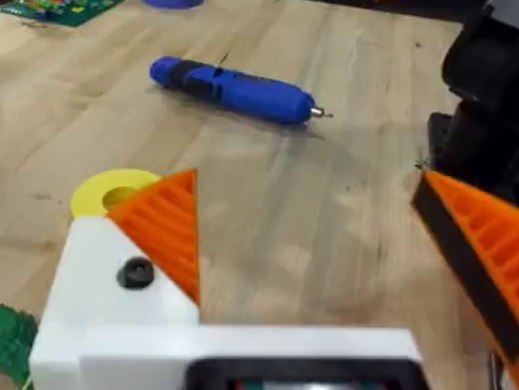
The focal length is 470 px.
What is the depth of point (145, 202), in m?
0.167
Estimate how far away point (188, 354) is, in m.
0.098
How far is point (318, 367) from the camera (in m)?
0.101
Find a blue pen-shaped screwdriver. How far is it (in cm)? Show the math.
Location: (231, 90)
Opposite edges: (150, 67), (332, 117)
Apparent span = sqrt((332 - 150)^2 + (117 - 67)^2) = 189 px
Actual span: about 22.9 cm
Distance from the camera = focal length * actual span / apparent span = 470 * 22.9 / 189 = 56.9 cm
